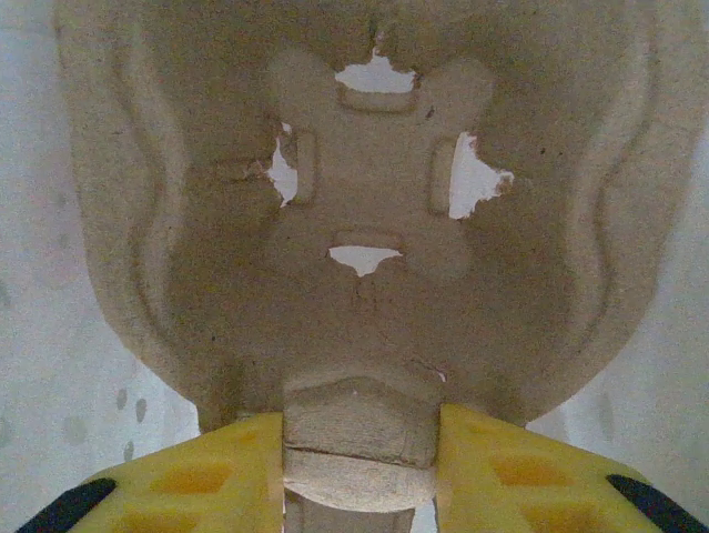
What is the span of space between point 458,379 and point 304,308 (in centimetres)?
3.6

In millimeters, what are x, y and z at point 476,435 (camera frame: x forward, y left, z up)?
(77, -22, -30)

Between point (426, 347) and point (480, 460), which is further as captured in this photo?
point (426, 347)

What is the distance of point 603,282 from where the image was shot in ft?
0.266

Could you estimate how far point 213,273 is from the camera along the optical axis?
90mm

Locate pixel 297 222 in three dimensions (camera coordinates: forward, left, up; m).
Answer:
(0.102, 0.013, 0.010)

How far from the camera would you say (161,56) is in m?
0.070

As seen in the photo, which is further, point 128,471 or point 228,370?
point 228,370

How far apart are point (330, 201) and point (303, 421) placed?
0.048 meters

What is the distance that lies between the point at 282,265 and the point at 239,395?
0.099 feet

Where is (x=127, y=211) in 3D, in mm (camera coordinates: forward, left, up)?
(74, 39, 9)

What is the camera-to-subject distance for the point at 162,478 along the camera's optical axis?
66mm

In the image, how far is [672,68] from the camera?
66 mm

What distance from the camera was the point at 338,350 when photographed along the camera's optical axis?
3.49 inches

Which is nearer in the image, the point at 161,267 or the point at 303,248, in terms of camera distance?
the point at 161,267

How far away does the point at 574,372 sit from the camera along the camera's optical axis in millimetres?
86

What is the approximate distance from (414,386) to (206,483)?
4.0 cm

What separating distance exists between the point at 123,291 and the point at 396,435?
5.6 centimetres

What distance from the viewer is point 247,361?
0.088 metres

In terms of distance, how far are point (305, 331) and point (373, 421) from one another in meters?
0.024

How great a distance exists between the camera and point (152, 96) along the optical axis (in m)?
0.070
